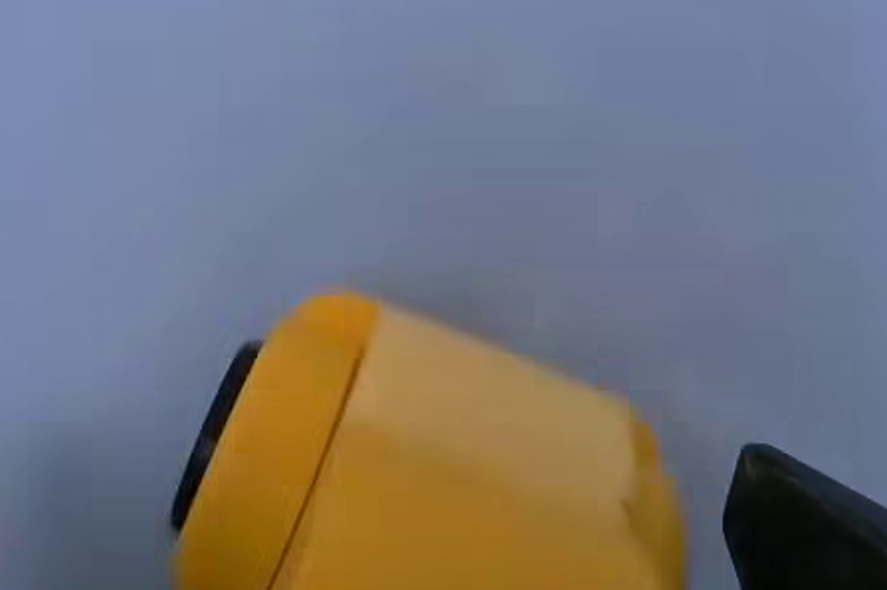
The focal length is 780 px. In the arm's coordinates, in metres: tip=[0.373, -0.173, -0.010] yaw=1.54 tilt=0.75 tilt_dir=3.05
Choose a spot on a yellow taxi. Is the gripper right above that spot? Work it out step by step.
Yellow taxi: pixel (466, 519)
Going straight down, the gripper lands at: (352, 493)
Gap right in the picture ~ 0.010 m
Gap up in the picture ~ -0.002 m
Picture right, in the arm's axes = (cos(yaw), sin(yaw)) = (cos(1.54), sin(1.54)) = (0.031, 1.000)
Picture up, in the arm's axes = (-sin(yaw), cos(yaw)) = (-1.000, 0.031)
Move = gap right * picture right + gap up * picture up = 0.010 * (0.031, 1.000) + (-0.002) * (-1.000, 0.031) = (0.002, 0.010) m
Target = tip + move = (0.373, -0.173) + (0.002, 0.010) = (0.375, -0.163) m
Length of the move = sqrt(0.002**2 + 0.010**2) = 0.010 m
Lined up (within 0.02 m)? 0.010 < 0.02, so yes
